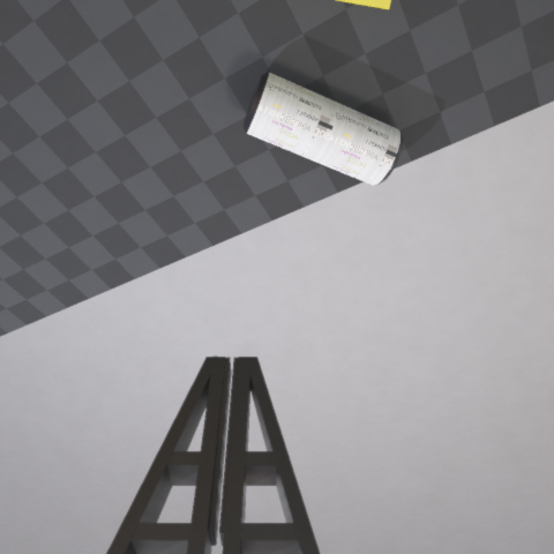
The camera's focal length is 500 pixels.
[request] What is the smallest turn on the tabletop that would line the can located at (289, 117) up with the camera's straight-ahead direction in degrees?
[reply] 72 deg.
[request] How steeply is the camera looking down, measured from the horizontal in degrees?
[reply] 48 deg.
